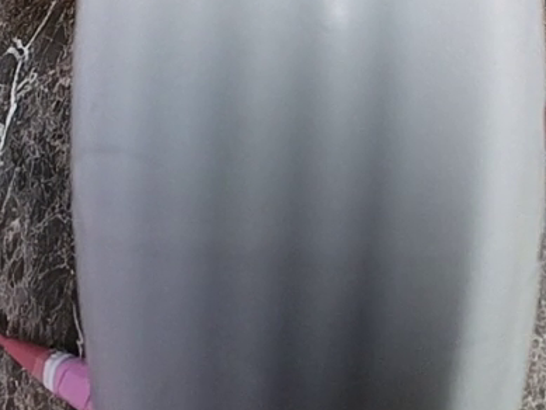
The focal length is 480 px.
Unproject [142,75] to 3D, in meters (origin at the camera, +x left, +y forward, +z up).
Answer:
(0.014, 0.049, 0.014)

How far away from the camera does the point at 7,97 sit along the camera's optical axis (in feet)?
0.99

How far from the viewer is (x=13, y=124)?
292mm

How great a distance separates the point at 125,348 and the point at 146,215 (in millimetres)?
17

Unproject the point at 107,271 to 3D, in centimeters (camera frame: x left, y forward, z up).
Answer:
(2.0, 5.5, -0.8)

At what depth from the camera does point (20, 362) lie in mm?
228

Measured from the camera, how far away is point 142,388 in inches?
2.15

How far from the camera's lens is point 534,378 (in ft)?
0.53

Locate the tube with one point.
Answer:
[303,197]

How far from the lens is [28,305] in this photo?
25.6cm

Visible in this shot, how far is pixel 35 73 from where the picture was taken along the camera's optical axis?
0.29 metres

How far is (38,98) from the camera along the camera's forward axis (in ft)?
0.94
